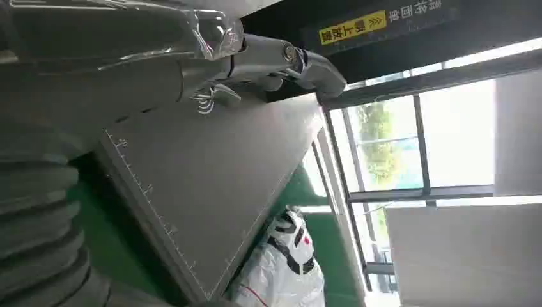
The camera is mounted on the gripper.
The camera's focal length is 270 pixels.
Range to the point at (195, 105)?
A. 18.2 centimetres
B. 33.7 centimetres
B
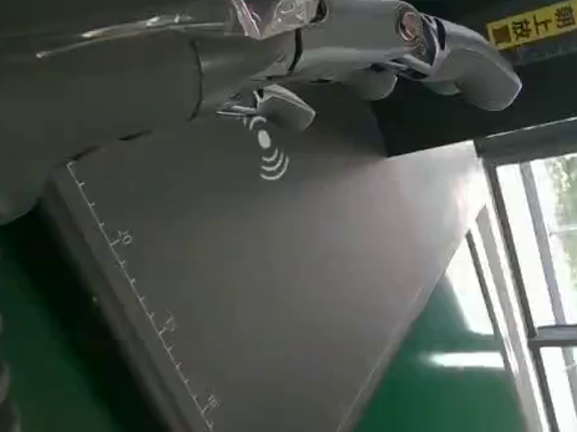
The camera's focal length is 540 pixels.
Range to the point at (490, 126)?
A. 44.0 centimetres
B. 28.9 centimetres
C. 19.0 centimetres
A
